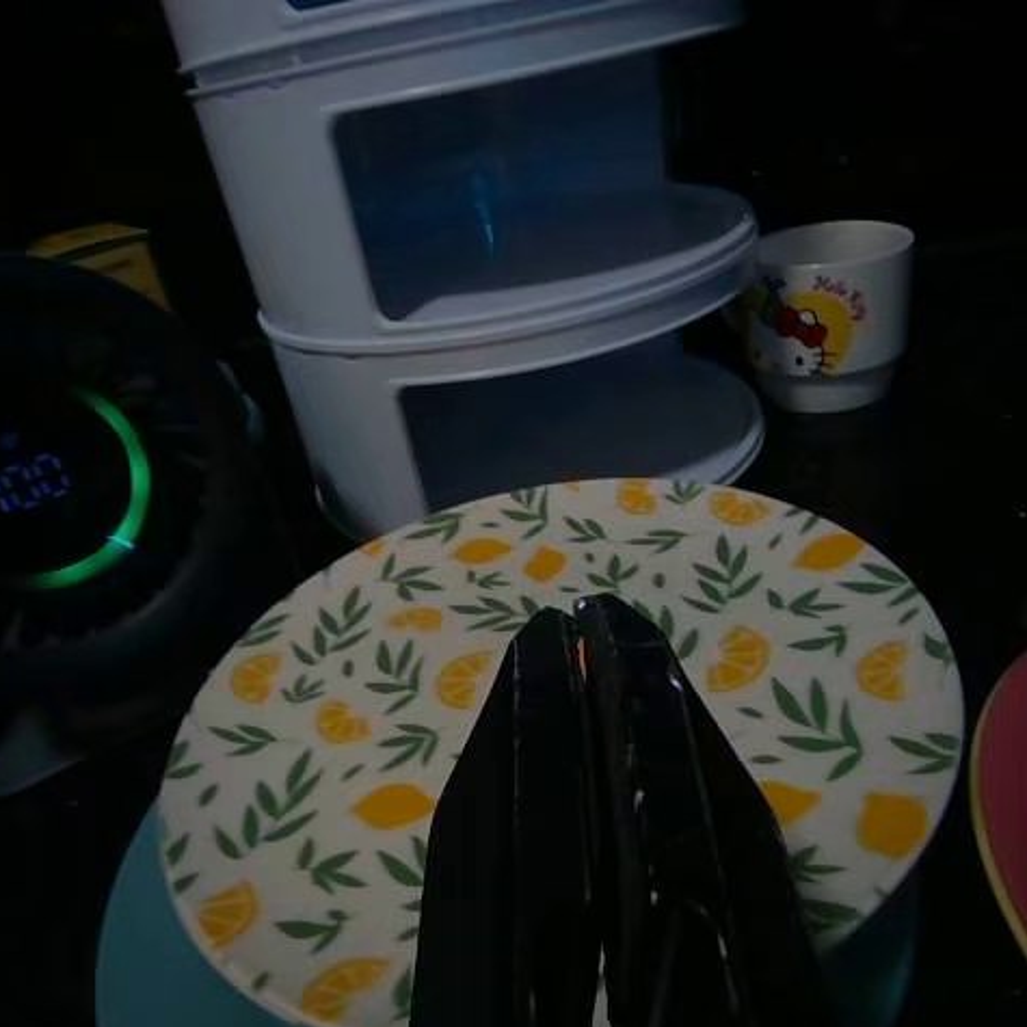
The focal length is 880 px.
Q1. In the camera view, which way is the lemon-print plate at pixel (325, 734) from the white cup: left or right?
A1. left

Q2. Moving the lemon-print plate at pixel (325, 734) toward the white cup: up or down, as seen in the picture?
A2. up

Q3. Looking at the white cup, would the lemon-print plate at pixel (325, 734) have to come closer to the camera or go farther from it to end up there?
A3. farther

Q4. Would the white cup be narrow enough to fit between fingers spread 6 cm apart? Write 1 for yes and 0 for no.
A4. 0

